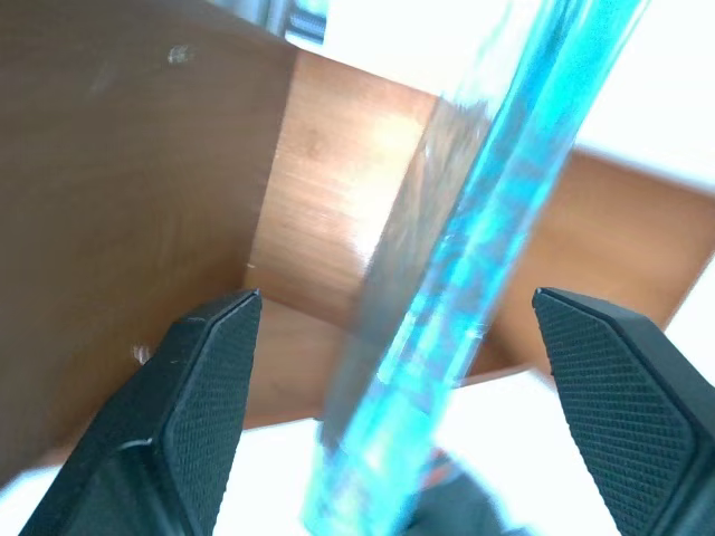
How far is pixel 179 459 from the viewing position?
6.1cm

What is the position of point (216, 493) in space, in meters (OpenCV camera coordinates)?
(-0.024, 0.037, 0.073)

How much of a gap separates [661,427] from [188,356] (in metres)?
0.072

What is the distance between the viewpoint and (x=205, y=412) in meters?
0.069

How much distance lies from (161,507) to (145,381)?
1.8 centimetres

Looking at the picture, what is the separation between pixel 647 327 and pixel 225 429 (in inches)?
2.98

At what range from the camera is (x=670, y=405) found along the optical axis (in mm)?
62

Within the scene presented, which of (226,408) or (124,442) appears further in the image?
(226,408)

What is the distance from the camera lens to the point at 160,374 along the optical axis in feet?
0.218

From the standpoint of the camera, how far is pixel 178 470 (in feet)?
0.199

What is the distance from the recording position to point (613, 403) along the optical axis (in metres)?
0.074

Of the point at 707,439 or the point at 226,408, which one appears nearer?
the point at 707,439

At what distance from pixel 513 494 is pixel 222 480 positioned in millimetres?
316

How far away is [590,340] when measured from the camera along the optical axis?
0.081m

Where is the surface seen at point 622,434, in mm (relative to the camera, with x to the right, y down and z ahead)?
(44, 27, 71)

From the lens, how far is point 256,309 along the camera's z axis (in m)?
0.099

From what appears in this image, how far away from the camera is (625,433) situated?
70mm

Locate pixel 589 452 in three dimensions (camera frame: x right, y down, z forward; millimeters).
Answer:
(44, 34, 81)

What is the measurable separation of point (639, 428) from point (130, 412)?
76mm
